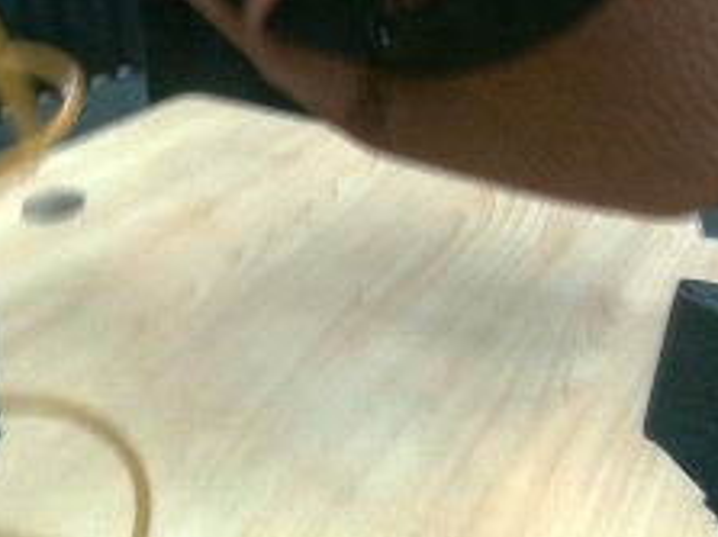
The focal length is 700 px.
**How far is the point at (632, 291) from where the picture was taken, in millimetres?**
449 millimetres

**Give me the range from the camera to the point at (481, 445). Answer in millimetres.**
333 millimetres

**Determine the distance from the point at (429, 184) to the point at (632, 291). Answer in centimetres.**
18.4 centimetres

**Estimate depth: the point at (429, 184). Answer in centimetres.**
57.5 centimetres

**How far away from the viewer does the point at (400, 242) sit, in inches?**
19.4 inches

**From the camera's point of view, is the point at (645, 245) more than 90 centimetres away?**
no

